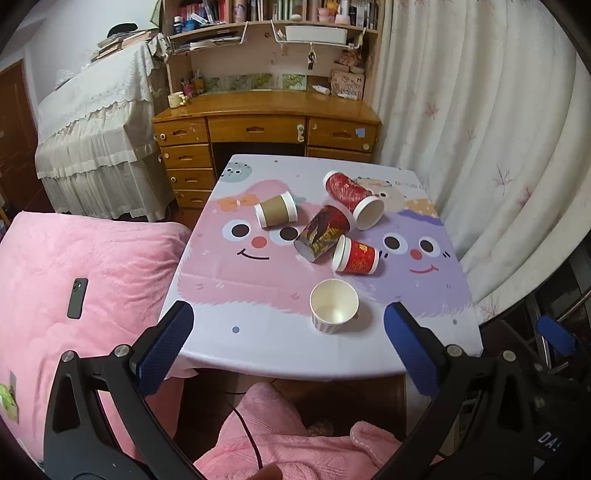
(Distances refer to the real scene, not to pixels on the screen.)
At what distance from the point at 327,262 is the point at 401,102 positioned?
86.1cm

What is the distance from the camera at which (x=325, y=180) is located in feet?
2.13

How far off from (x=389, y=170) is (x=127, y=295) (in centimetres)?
106.3

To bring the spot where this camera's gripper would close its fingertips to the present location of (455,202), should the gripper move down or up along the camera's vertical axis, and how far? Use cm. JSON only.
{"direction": "up", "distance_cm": 14.2}

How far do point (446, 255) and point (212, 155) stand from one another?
1.28m

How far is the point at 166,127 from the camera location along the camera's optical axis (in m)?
1.11

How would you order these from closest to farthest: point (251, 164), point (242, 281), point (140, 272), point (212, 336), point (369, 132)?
1. point (212, 336)
2. point (242, 281)
3. point (140, 272)
4. point (251, 164)
5. point (369, 132)

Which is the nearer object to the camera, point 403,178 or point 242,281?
point 242,281

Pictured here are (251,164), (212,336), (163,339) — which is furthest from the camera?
(251,164)

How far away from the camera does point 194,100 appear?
128.7 cm

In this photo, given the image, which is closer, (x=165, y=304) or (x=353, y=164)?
(x=165, y=304)

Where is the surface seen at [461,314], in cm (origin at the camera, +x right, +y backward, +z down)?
(43.1, -41.8, 19.9)

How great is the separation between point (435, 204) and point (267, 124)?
91.3cm

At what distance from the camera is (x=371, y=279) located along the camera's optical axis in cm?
49.0

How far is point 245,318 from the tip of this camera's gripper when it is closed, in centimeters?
32.5

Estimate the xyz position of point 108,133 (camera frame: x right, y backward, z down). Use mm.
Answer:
(-1163, -995, -652)

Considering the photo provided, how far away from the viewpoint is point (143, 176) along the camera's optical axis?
123.6cm

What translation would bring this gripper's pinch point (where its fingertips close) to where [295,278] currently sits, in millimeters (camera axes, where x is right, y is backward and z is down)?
(14, -354, 60)

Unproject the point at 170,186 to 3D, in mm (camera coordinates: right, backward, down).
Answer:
(-920, -1556, -374)

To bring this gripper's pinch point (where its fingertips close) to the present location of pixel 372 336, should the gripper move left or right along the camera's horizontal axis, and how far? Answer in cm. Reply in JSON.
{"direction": "right", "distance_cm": 16.6}

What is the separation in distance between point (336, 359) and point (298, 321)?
10.6 centimetres

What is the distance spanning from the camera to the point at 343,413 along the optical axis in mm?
770

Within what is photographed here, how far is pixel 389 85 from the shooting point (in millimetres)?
927

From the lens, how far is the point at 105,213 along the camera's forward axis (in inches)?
56.13

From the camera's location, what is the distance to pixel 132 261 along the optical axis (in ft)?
2.15

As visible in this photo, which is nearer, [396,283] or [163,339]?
[163,339]

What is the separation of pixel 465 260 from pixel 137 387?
0.71 metres
